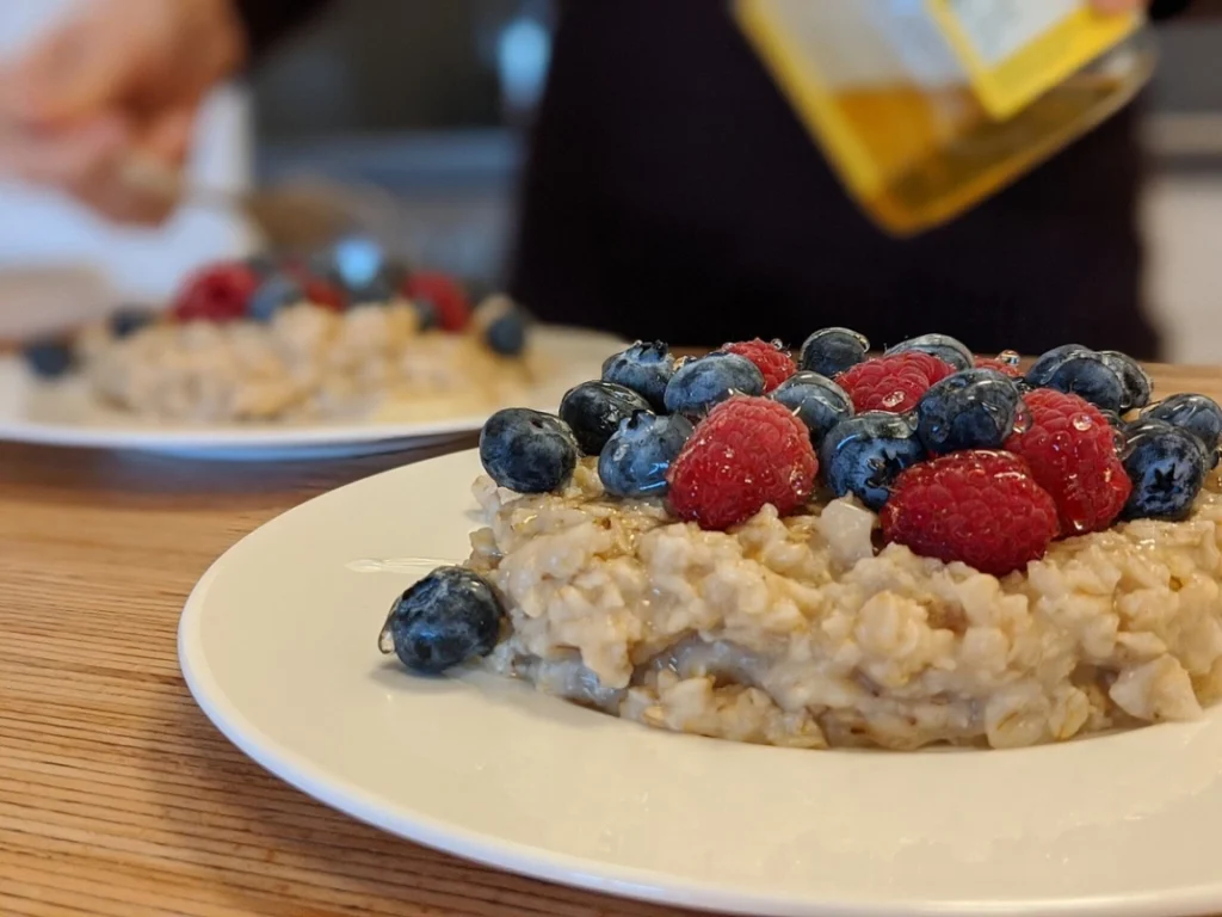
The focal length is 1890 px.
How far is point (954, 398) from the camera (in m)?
0.245
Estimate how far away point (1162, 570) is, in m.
0.237
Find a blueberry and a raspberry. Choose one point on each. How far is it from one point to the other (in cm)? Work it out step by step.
Blueberry: pixel (443, 621), depth ≈ 23.9 cm
Raspberry: pixel (971, 511), depth ≈ 23.6 cm
Offset across the image ≈ 6.8 cm
Depth offset = 23.9 - 23.6 = 0.3 cm
Straight-line distance = √(offset across the image² + depth offset²) = √(6.8² + 0.3²) = 6.8 cm
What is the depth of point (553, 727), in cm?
22.7
